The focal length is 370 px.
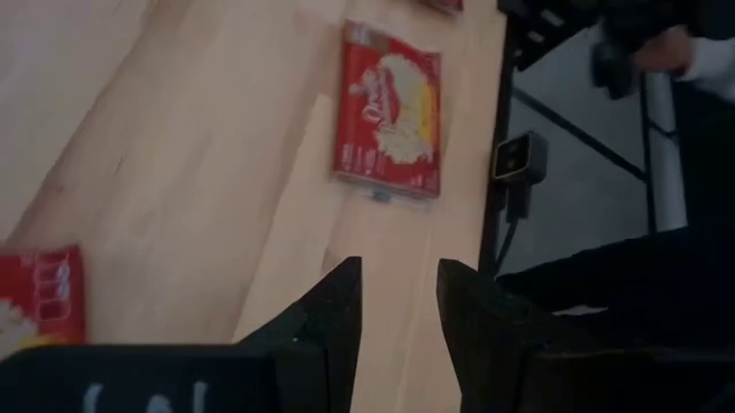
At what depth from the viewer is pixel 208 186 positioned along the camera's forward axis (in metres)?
0.269

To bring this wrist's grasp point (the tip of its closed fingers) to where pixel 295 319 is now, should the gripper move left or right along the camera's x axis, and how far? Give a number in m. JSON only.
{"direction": "left", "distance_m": 0.023}

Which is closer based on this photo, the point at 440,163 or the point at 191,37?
the point at 191,37

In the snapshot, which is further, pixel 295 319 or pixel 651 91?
pixel 651 91

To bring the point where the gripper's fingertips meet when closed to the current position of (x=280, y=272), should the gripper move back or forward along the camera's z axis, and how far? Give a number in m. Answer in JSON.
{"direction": "forward", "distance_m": 0.168}

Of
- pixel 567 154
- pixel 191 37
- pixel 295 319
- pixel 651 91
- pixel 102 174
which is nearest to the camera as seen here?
pixel 295 319

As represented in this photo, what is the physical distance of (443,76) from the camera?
0.407 meters

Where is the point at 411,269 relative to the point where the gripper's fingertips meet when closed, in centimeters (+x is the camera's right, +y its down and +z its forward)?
(2.7, 3.3, 21.9)

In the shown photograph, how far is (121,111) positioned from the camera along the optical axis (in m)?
0.255

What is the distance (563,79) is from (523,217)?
2042 millimetres

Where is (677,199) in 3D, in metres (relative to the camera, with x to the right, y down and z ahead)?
(1.888, -0.069, 2.261)

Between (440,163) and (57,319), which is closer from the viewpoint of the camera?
(57,319)

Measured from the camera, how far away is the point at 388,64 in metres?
0.357

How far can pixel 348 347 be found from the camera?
0.079 meters

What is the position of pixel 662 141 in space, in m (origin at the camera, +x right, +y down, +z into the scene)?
(1.886, -0.443, 2.374)

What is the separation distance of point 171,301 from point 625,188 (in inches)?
93.75

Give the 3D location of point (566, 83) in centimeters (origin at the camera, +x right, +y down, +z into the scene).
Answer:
(109.3, -70.7, 205.0)

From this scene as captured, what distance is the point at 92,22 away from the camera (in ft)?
0.854

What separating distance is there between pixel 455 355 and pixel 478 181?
322mm

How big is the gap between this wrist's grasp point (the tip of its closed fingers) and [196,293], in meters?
0.192

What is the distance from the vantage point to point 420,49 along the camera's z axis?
0.391m

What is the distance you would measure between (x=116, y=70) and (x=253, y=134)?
3.97 inches

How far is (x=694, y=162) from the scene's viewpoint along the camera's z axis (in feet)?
7.514

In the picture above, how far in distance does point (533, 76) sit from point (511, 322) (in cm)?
215.7

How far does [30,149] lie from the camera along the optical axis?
8.93 inches

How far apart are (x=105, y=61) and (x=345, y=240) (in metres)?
0.216

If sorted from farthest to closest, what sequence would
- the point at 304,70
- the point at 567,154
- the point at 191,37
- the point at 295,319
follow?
the point at 567,154, the point at 304,70, the point at 191,37, the point at 295,319
